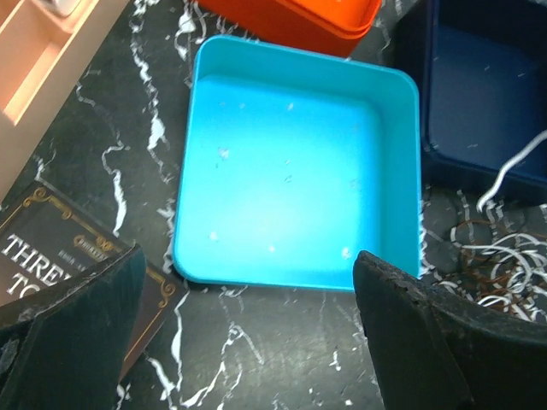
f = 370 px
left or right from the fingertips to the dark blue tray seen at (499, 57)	right
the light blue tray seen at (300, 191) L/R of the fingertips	right
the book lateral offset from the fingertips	left by 14.9cm
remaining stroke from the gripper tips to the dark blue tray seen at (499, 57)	30.4cm
